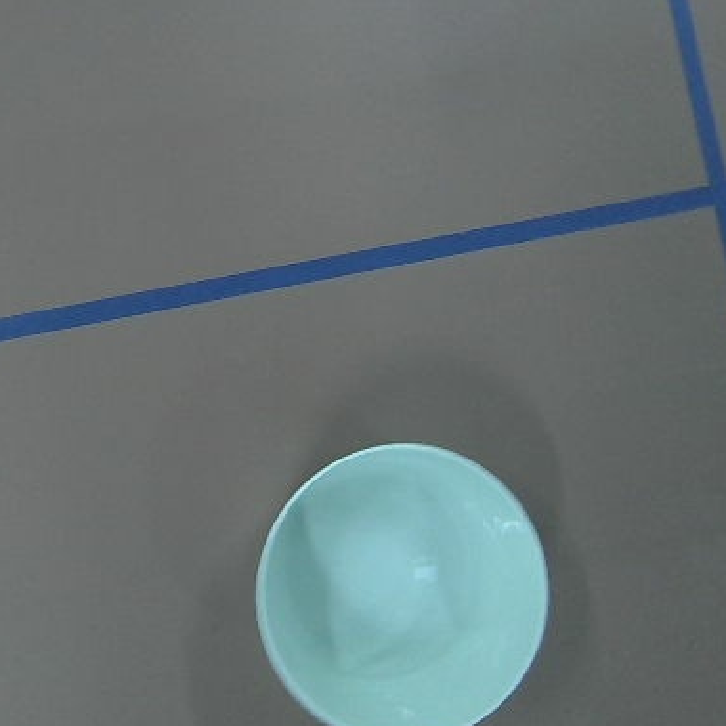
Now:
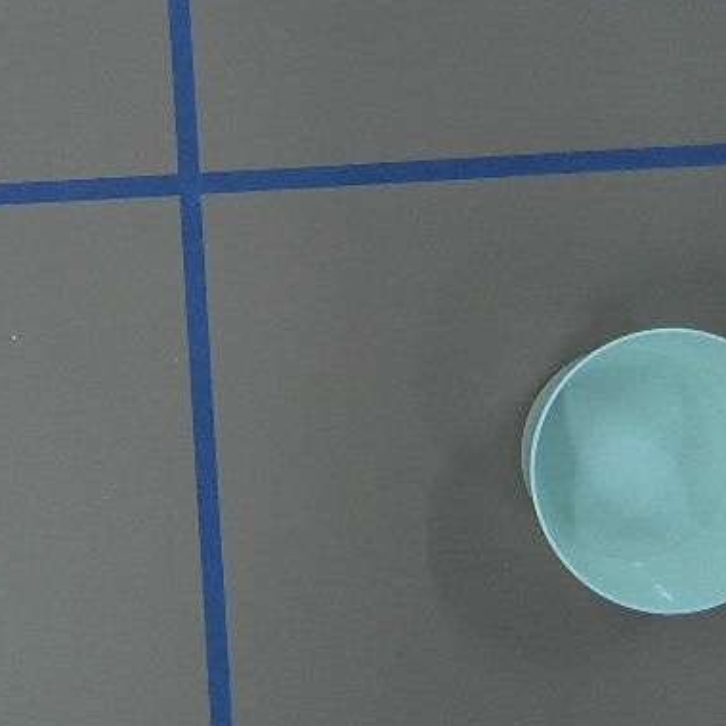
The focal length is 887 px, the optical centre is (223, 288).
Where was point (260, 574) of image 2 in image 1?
out of view
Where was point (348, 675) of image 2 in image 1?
out of view
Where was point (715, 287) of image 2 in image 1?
[443, 382]
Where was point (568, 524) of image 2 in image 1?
[329, 651]
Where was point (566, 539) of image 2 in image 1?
[324, 671]
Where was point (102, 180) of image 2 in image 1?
out of view
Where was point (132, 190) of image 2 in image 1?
out of view
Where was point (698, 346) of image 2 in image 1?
[421, 456]
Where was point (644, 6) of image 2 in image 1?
[334, 110]
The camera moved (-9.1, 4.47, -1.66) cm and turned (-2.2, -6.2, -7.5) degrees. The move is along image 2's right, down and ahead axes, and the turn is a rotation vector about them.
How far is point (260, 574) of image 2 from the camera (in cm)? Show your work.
Match in image 1: out of view, so can't triangulate
Depth ≈ 41.5 cm
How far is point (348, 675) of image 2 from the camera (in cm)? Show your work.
Match in image 1: out of view, so can't triangulate
Depth ≈ 41.6 cm
